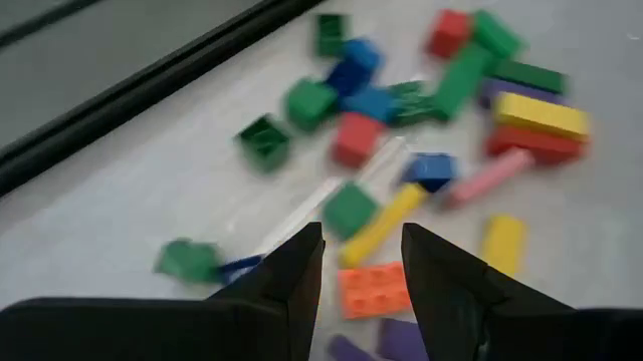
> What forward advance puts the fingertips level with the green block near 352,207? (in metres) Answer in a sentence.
The fingertips would come level with the green block near 352,207 after a forward move of 0.115 m.
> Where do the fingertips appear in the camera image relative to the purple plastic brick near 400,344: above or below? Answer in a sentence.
The fingertips appear above the purple plastic brick near 400,344 in the camera image.
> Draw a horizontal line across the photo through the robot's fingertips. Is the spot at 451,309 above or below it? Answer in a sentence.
The spot at 451,309 appears below the robot's fingertips in the photo.
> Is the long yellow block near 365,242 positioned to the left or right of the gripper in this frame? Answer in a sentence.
Horizontally, the long yellow block near 365,242 is offset from the gripper to the right.
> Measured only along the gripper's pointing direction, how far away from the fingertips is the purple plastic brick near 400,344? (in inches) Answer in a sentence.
The approach depth from the fingertips to the purple plastic brick near 400,344 is about 2.7 in.
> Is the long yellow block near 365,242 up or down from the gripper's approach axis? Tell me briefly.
Move the gripper down.
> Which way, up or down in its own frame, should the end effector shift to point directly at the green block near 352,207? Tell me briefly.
You'd move down.
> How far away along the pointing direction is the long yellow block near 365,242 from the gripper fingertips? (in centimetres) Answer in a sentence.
The long yellow block near 365,242 lies ahead of the gripper tips, along the gripper axis, by 10.2 cm.
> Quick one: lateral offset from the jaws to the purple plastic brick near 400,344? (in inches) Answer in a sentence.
To line the gripper up with the purple plastic brick near 400,344, it needs to move 1.6 in right.
